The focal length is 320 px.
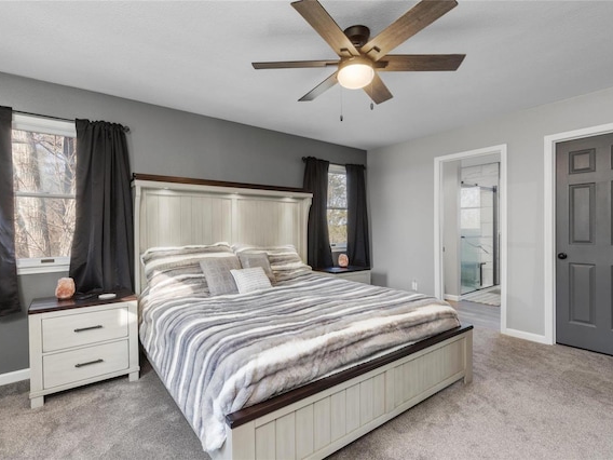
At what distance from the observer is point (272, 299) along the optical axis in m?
2.52

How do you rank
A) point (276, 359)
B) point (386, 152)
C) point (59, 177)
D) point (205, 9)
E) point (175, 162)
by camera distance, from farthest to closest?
point (386, 152) > point (175, 162) > point (59, 177) > point (205, 9) > point (276, 359)

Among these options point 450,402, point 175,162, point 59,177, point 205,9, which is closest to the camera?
point 205,9

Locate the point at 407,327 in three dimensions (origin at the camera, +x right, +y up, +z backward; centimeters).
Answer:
(66, -64, -212)

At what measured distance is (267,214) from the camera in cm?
386

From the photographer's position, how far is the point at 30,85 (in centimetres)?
263

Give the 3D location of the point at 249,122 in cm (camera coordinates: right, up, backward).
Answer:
(-69, 130, -383)

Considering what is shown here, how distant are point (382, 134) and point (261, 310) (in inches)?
127

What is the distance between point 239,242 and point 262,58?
76.1 inches

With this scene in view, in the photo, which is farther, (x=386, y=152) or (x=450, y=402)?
(x=386, y=152)

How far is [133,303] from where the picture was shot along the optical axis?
8.36 ft

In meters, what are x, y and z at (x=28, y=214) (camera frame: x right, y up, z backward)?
(-2.44, 0.14, -2.69)

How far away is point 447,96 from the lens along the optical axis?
10.5ft

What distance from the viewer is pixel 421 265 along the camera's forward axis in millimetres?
4686

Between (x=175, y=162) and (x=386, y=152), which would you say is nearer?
(x=175, y=162)

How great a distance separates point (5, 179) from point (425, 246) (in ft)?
15.5

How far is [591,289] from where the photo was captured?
130 inches

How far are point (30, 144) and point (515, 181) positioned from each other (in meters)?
4.92

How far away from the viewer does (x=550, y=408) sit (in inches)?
88.6

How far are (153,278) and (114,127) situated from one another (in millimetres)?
1481

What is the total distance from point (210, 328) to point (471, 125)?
13.0 ft

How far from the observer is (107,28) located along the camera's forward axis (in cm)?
200

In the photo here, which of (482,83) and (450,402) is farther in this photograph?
(482,83)
